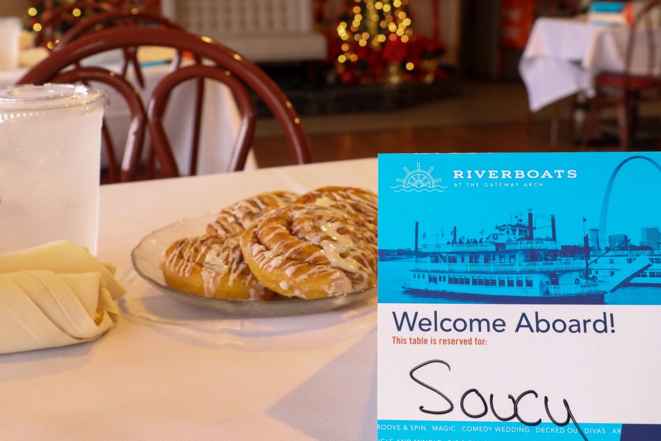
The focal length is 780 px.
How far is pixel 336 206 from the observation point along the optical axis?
70 cm

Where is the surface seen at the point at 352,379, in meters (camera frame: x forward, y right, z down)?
(0.56, 0.02, 0.11)

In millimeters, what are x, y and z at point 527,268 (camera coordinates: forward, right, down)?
(422, 106, 25)

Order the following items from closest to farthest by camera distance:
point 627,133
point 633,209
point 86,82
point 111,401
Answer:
point 633,209 < point 111,401 < point 86,82 < point 627,133

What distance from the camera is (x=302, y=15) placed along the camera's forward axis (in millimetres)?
7904

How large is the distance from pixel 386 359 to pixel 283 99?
3.04 ft

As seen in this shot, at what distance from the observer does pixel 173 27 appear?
6.87 feet

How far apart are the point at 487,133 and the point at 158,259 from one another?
5381 millimetres

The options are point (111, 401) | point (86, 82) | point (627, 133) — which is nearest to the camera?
point (111, 401)

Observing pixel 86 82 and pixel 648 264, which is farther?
pixel 86 82

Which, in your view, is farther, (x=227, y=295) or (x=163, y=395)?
(x=227, y=295)

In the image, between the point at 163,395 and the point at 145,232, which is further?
the point at 145,232

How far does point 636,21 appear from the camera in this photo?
14.6ft

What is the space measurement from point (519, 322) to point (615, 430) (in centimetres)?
8

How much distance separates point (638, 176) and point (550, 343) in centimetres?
10

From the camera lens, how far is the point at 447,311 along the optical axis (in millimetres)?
428

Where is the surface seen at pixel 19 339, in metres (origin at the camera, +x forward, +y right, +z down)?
(0.58, -0.23, 0.09)

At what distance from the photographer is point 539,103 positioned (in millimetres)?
5158

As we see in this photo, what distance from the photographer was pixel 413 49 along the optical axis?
7498 mm

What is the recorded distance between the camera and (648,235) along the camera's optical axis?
16.4 inches

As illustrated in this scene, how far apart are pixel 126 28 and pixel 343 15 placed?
685cm

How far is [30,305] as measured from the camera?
0.57 m

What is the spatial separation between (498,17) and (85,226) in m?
9.15
